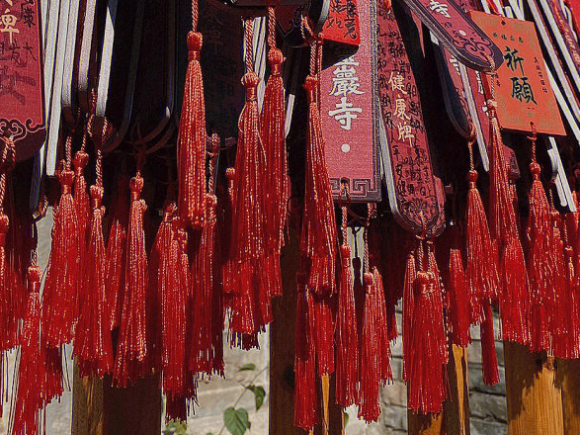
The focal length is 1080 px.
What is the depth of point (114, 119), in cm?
49.5
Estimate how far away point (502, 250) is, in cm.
61.9
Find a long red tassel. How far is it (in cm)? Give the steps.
Position in the image: (275, 166)
Edges: (273, 10), (275, 296)
Size in pixels = √((275 - 273)² + (296 - 10)²) = 286 px
Real size ≈ 12.5 cm
Distance from the camera = focal length · real size / size in pixels = 1080 · 12.5 / 286 = 47.2 cm
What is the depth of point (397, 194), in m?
0.56
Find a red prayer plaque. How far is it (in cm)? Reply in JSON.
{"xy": [1, 48], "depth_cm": 44.9}
